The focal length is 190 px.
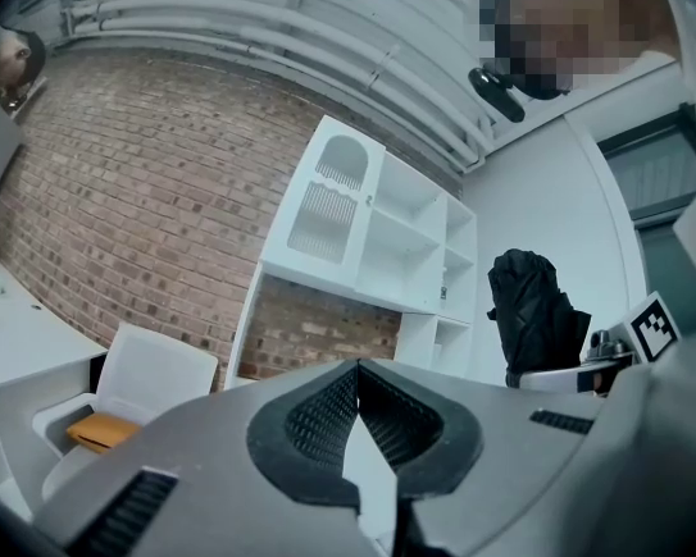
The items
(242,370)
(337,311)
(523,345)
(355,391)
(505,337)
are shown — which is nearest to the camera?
(355,391)

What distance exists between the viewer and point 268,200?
822 mm

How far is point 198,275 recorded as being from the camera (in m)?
0.676

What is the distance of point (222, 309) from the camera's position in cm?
70.6

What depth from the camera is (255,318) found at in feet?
2.478

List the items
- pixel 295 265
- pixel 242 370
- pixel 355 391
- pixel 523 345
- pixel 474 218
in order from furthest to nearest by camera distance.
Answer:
pixel 474 218 > pixel 242 370 > pixel 295 265 > pixel 523 345 > pixel 355 391

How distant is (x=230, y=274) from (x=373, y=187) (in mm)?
666

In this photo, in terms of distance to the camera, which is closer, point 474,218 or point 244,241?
point 244,241

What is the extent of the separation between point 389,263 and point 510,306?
78.7 cm

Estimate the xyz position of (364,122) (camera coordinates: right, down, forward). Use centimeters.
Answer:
(10.8, -109.4, 111.8)

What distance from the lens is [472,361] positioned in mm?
982

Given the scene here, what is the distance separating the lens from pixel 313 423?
7.1 centimetres

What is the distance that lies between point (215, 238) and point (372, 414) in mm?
872

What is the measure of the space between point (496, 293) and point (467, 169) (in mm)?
1615

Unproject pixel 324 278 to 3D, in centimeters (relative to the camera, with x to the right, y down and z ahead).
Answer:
(-6.8, 0.0, 56.5)

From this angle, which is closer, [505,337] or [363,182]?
[505,337]

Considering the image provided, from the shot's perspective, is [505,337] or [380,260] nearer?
[505,337]

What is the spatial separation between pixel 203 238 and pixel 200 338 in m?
0.403

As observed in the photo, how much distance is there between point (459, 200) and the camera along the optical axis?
144.5 cm

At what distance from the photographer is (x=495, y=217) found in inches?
44.05

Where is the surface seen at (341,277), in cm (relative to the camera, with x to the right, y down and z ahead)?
(-2.0, -0.4, 58.6)

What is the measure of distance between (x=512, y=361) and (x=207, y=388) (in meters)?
0.854

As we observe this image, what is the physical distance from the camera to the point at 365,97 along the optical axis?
37.67 inches
